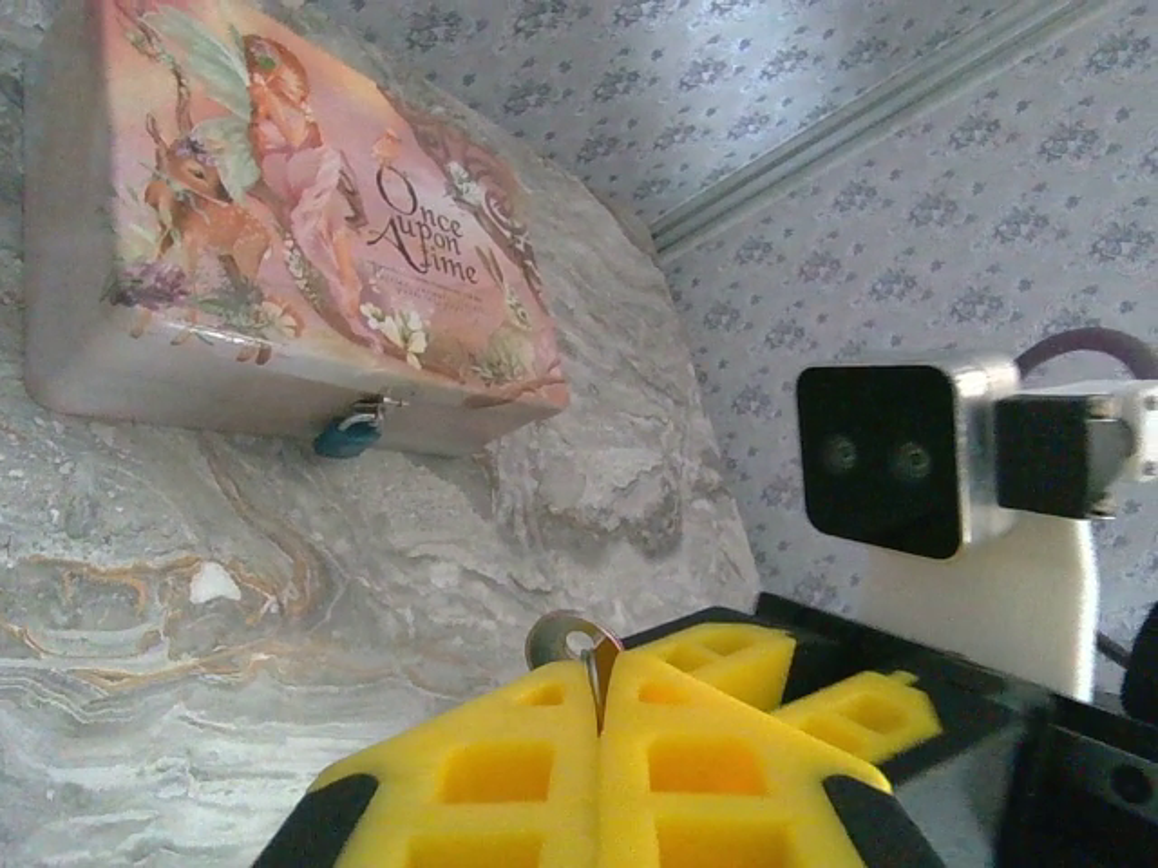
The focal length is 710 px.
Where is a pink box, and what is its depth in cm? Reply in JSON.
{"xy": [308, 199], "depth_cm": 30.6}
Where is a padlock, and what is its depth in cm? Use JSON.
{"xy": [344, 434], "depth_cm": 33.6}
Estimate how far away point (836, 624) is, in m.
0.158
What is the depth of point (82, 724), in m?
0.247
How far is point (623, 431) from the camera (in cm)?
63.9
